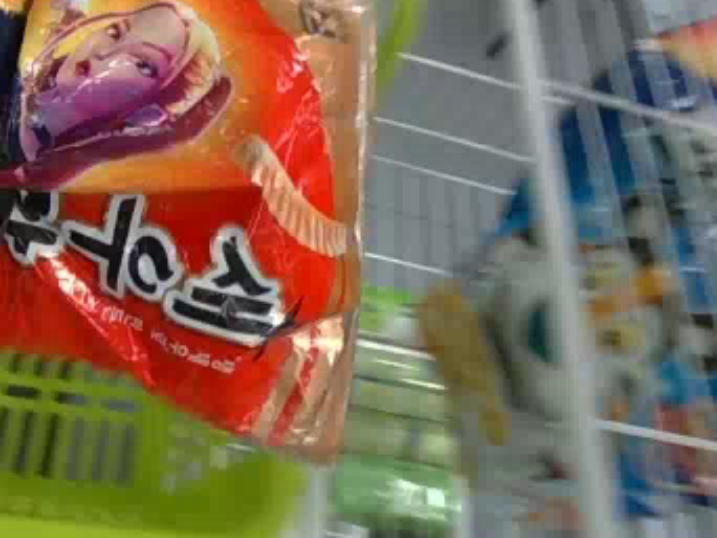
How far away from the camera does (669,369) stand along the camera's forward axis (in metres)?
0.468

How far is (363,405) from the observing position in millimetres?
822

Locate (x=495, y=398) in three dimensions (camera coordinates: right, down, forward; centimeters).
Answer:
(8.6, 8.1, 54.7)

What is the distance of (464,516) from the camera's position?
0.832 metres

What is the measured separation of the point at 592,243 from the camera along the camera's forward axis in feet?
1.698

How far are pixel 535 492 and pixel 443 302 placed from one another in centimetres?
13.9

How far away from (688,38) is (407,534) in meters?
0.512

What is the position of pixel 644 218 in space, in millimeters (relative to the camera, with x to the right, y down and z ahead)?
(166, -31, 499)

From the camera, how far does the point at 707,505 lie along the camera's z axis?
17.90 inches

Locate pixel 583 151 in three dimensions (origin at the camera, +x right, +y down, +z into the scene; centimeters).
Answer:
(14.1, -7.5, 53.0)

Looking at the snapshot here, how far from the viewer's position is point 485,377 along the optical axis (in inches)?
21.87

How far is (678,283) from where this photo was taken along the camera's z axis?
1.562ft

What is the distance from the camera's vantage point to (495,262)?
0.565 m

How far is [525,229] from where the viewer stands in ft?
1.844
